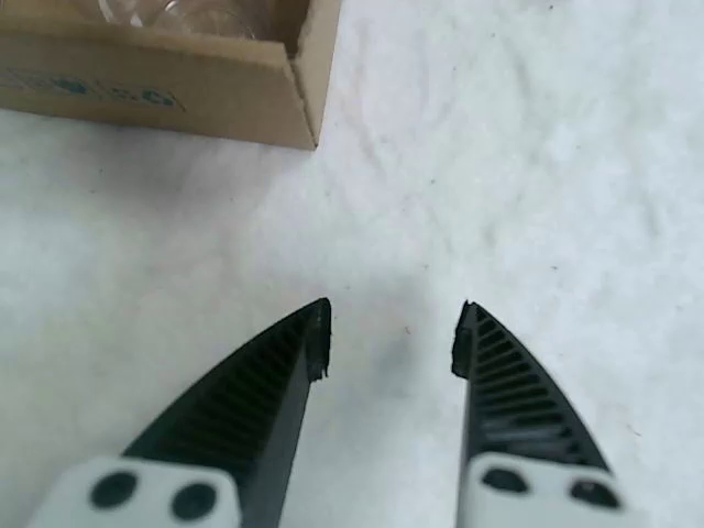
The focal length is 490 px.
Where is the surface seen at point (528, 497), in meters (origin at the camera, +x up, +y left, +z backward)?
(-0.033, -0.024, -0.071)

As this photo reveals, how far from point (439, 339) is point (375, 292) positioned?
0.95 inches

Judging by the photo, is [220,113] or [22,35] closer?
[22,35]

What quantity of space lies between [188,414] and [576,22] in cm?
16.4

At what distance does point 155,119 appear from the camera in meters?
0.15

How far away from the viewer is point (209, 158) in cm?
16.3

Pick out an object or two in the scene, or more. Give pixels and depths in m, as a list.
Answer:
- table (528, 164): 0.157 m

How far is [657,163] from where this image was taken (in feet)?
0.51

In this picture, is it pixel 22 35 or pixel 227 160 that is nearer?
pixel 22 35

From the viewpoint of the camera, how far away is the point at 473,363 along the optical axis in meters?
0.11

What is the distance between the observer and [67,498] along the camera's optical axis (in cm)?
7.0

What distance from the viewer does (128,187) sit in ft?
0.54

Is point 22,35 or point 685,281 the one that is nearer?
point 22,35

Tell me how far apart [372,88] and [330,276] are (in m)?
0.06

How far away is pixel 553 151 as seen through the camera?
0.16 meters

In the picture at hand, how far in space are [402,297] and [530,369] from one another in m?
0.06

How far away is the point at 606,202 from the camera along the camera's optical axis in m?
0.15

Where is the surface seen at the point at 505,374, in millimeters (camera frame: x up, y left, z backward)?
(-23, -30, -103)
